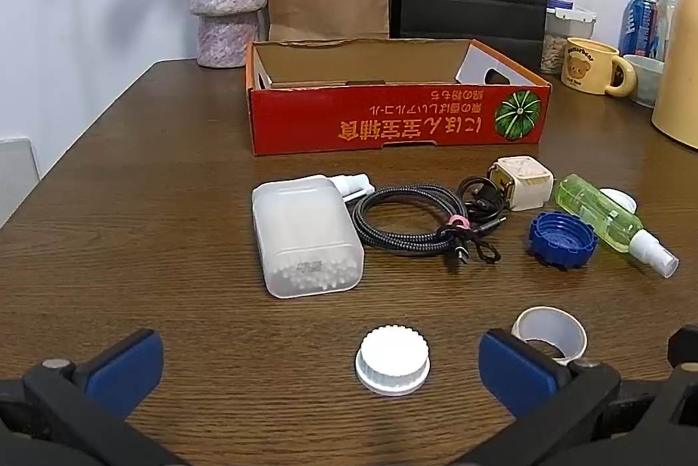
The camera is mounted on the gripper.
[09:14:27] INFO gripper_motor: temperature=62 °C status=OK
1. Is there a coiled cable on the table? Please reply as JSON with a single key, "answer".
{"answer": "yes"}
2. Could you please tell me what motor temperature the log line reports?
The log line reports a gripper motor temperature of 62 °C.
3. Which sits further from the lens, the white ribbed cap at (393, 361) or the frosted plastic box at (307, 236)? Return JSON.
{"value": "frosted plastic box"}
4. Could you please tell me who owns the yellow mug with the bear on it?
I'm sorry, but the photo can't tell me who owns the mug.
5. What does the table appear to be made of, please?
Wood, or a wood-look surface
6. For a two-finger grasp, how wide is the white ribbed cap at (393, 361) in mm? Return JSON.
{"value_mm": 40}
